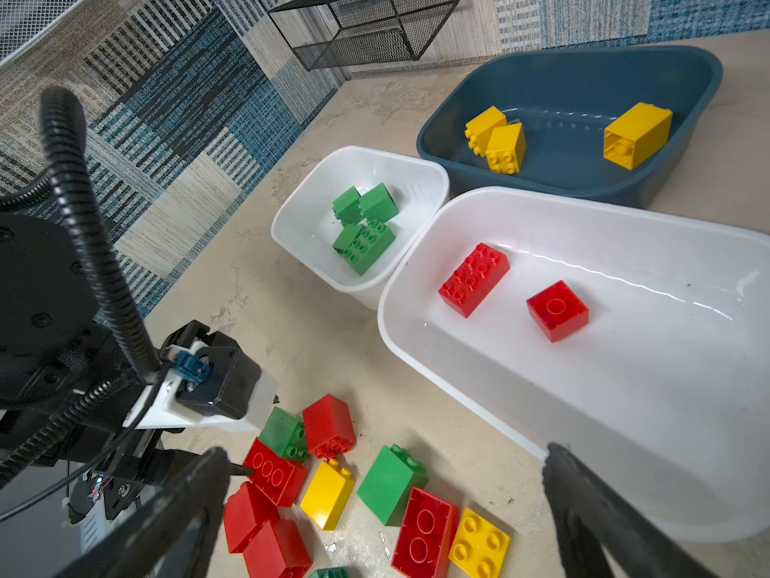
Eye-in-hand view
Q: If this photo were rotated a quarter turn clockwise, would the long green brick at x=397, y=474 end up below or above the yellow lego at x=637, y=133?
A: Above
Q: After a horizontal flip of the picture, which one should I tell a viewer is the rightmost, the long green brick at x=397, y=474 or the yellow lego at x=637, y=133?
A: The long green brick
